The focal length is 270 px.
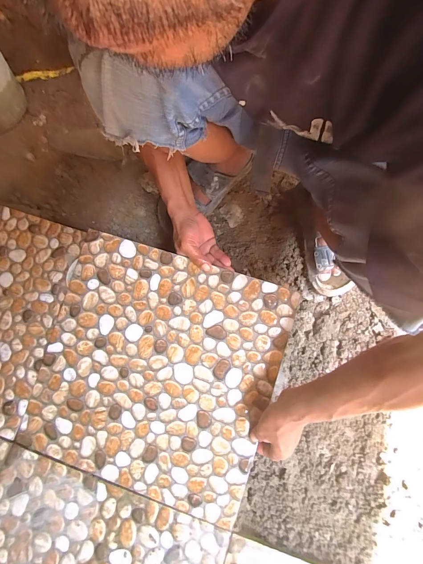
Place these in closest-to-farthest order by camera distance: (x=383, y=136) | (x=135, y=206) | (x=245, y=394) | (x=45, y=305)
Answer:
(x=383, y=136) → (x=245, y=394) → (x=45, y=305) → (x=135, y=206)

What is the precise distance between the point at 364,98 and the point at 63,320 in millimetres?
520

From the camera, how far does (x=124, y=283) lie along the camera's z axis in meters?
0.492

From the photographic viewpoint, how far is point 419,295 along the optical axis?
21.3cm

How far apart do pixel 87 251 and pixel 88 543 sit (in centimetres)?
48.5

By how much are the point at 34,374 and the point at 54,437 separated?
0.385ft

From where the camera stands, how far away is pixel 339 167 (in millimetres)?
286

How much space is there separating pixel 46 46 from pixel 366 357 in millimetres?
1073

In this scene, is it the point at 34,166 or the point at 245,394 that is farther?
the point at 34,166

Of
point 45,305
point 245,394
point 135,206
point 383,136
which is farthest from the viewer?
point 135,206

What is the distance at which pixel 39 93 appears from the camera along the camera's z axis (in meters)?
0.703

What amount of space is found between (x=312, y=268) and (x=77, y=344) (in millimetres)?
464

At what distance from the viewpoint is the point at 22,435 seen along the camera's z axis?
1.585ft

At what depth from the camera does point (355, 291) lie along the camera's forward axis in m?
0.567

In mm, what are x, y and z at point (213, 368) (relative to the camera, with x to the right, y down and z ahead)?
(3, 147, 464)

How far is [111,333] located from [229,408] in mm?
240

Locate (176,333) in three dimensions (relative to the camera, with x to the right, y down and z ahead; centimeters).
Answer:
(-6.0, 8.9, 47.5)

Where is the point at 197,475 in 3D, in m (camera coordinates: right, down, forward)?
(-0.022, 0.318, 0.450)

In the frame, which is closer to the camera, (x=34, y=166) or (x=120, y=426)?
(x=120, y=426)

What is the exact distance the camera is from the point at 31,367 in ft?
1.667

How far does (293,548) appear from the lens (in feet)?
1.510

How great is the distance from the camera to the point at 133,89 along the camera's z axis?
0.220 meters

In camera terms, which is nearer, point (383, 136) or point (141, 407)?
point (383, 136)
